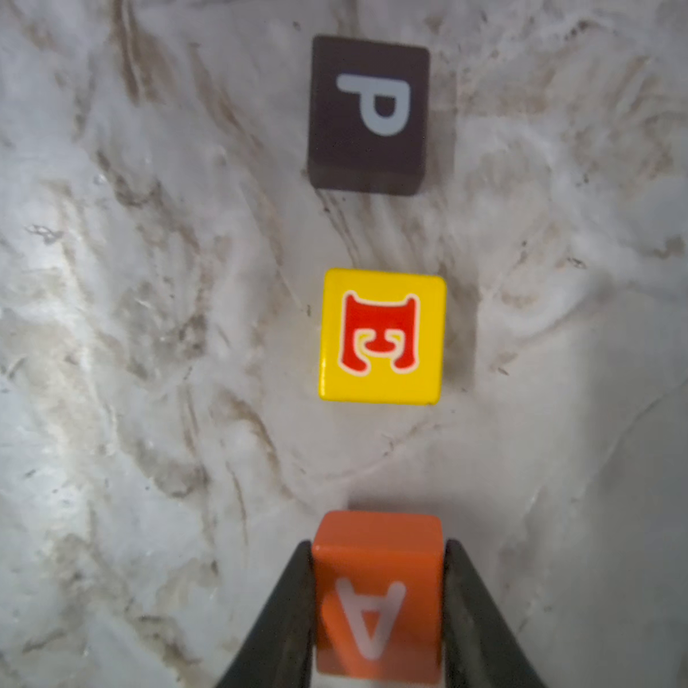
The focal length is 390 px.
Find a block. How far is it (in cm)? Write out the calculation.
Position in the image: (370, 79)
Endpoints: (310, 112), (426, 118)
Size in pixels = sqrt((426 - 310)^2 + (118 - 112)^2) = 116 px
Real size ≈ 2.8 cm
Distance from the camera = focal length * real size / size in pixels = 390 * 2.8 / 116 = 9.4 cm
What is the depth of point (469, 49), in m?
0.112
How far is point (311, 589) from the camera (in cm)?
8.3
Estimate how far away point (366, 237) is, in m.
0.109
